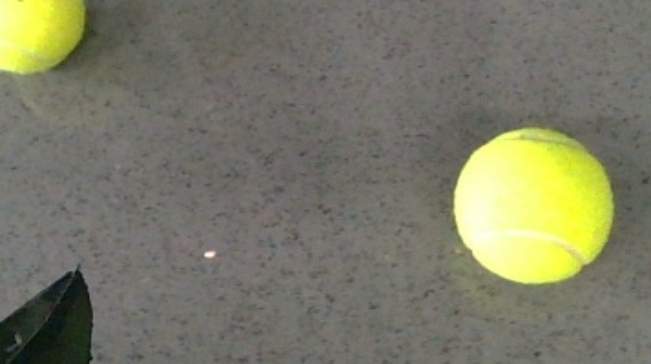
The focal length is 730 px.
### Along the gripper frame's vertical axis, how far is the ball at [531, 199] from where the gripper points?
The gripper should go 4.0 inches down.

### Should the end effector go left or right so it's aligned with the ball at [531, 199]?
Right, no doubt.

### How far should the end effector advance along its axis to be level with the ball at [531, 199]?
Roughly 6.7 inches ahead of the tips.

